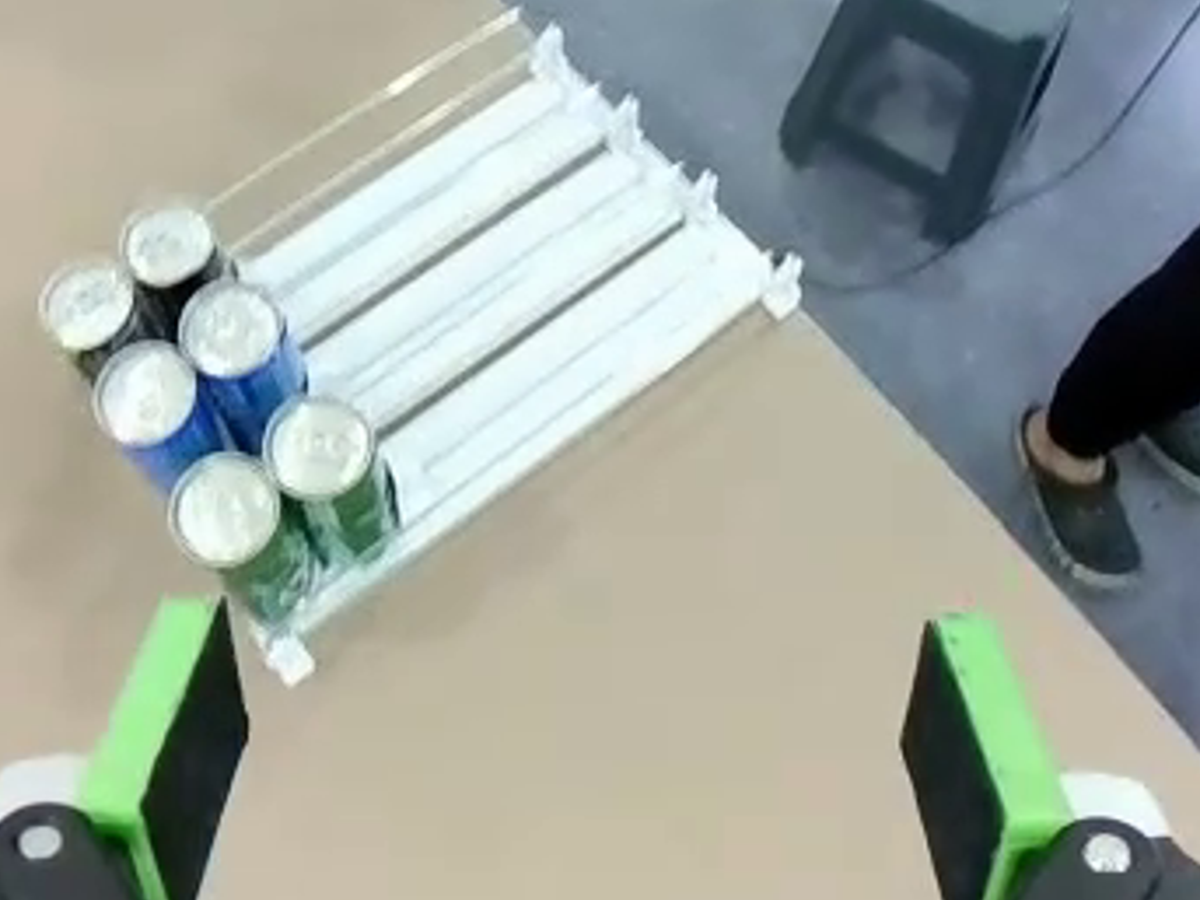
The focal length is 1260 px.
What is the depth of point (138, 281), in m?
0.639
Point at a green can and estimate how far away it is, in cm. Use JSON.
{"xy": [232, 527], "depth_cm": 55.4}
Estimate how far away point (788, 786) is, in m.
0.632
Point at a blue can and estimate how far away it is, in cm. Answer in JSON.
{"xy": [243, 344], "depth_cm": 59.7}
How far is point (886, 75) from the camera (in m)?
1.886
